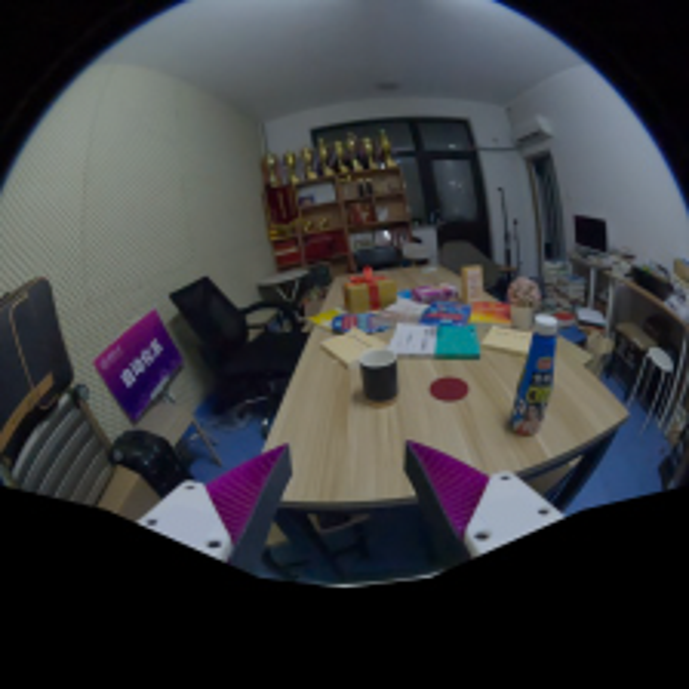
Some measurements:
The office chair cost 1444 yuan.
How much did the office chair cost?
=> The office chair cost 1444 yuan.
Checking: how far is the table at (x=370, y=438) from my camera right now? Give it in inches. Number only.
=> 18.7
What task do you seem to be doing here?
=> I seem to be getting ready to handle something on the table, perhaps the cup or the bottle, with my open gripper.
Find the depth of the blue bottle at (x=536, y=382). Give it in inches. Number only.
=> 13.8
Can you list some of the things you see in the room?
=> Table, chairs, cup, bottle, papers, trophies, shelves, monitor.
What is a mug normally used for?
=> A mug is normally used for holding drinks such as coffee or tea.
